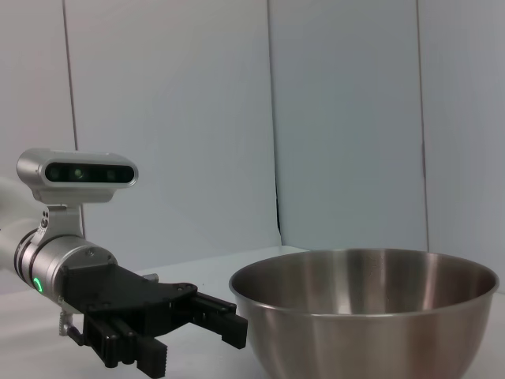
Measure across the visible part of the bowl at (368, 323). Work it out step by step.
True span ≈ 18.3 cm
Edges: (241, 313), (488, 313)
Apparent span = 488 − 241 = 247 px
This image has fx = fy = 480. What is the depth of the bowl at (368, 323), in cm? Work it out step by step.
Distance = focal length × true span ÷ apparent span = 480 × 18.3 ÷ 247 = 35.6 cm
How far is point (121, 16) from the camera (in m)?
0.882
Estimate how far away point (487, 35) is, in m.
0.605
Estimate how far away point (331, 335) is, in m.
0.332
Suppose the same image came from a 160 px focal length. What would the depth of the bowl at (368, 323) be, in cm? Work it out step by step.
Distance = focal length × true span ÷ apparent span = 160 × 18.3 ÷ 247 = 11.9 cm
